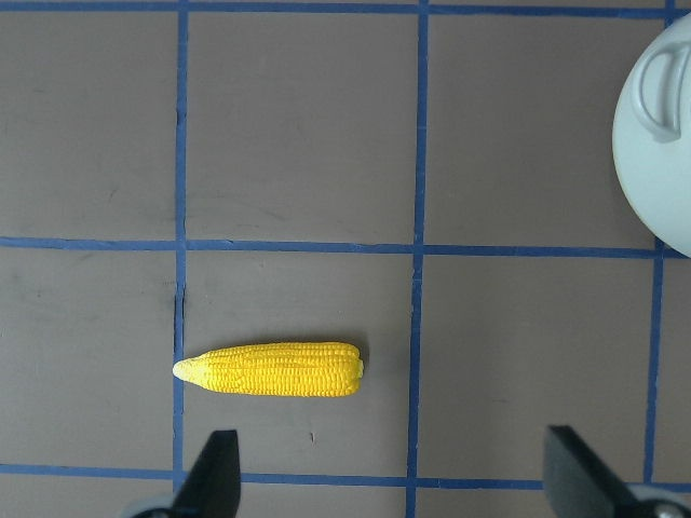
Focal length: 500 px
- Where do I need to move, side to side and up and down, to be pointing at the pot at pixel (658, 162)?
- Right 23.6 cm / up 11.1 cm.
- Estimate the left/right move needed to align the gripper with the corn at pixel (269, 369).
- Left 8.6 cm.
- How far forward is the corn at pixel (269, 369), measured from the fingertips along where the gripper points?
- 29.8 cm.
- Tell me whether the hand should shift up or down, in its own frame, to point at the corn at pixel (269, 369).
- Down.
